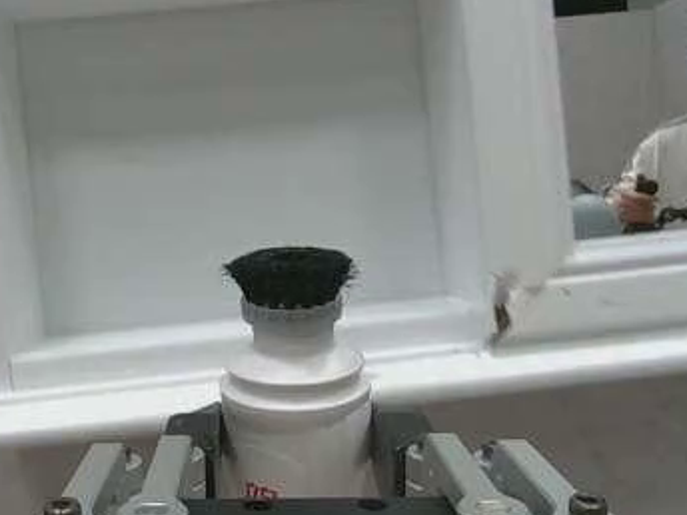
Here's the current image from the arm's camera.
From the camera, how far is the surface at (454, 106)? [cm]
Its depth is about 46.9 centimeters.

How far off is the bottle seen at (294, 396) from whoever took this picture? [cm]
It's roughly 19.8 centimeters from the lens.

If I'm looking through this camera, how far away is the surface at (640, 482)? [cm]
Depth: 56.4 centimeters.

